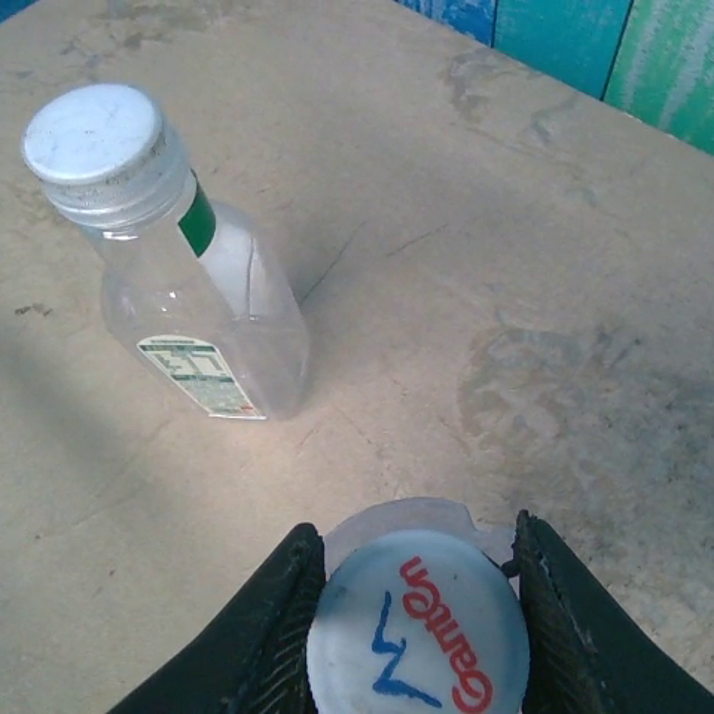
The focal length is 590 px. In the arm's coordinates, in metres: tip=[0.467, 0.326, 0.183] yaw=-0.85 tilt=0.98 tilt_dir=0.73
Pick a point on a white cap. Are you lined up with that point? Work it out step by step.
White cap: at (417, 632)
Going straight down, the gripper lands at: (422, 552)
Gap right in the picture ≈ -0.001 m
Gap up in the picture ≈ -0.013 m
Picture right, in the arm's axes = (cos(yaw), sin(yaw)) = (cos(-0.85), sin(-0.85)) = (0.660, -0.751)
Picture up, in the arm's axes = (-sin(yaw), cos(yaw)) = (0.751, 0.660)
Move = gap right × picture right + gap up × picture up = -0.001 × (0.660, -0.751) + (-0.013) × (0.751, 0.660) = (-0.010, -0.008) m
Goal = tip + move = (0.467, 0.326) + (-0.010, -0.008) = (0.457, 0.318) m
Length of the move = √((-0.010)² + (-0.008)²) = 0.013 m
Lined up (within 0.02 m)? 0.013 < 0.02, so yes
